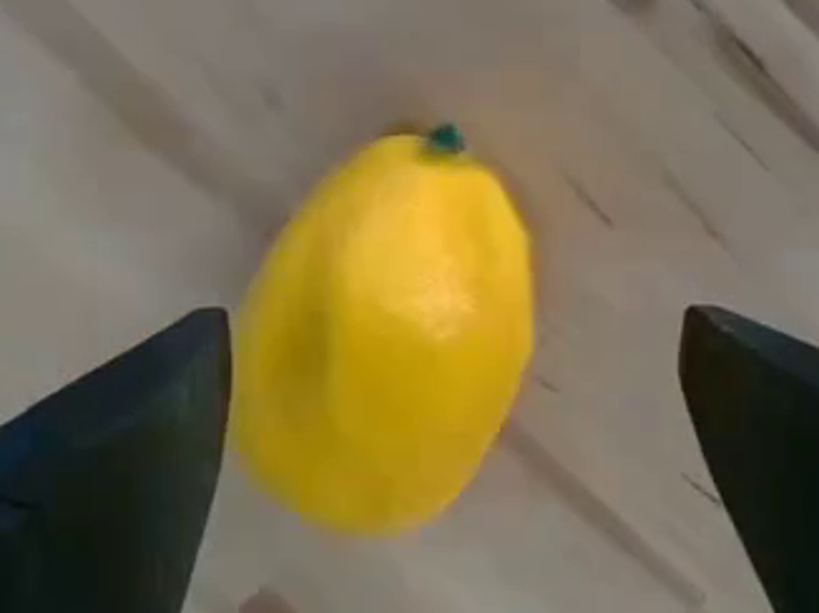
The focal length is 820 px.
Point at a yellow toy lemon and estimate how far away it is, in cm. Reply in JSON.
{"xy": [383, 335], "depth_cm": 12.2}
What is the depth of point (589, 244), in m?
0.151
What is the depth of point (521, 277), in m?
0.134
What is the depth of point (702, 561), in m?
0.166
